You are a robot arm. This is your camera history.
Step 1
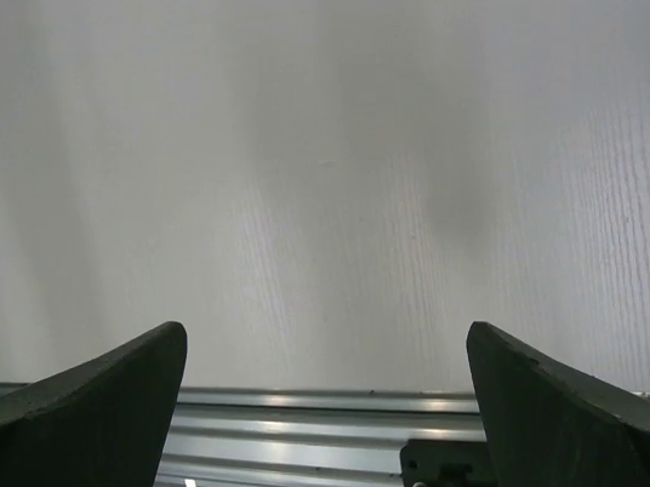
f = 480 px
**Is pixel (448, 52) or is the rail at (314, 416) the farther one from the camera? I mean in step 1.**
rail at (314, 416)

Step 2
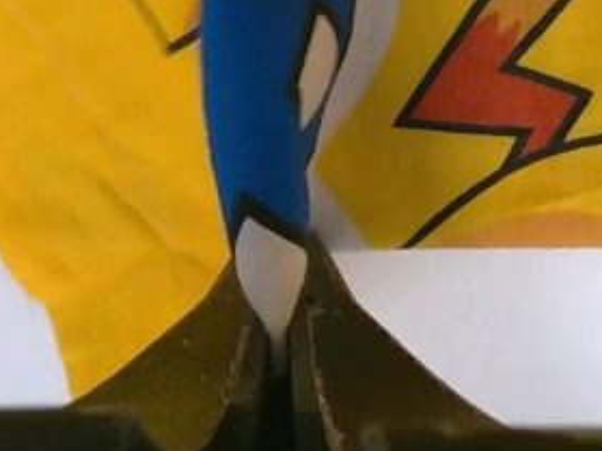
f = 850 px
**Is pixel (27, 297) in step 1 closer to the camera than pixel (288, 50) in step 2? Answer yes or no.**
No

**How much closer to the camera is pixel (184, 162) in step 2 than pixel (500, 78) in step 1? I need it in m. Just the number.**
0.108

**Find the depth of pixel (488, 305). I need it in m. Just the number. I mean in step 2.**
0.184

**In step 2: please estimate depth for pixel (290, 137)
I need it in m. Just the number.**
0.116

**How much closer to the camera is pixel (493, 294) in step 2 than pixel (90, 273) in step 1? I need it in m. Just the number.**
0.254

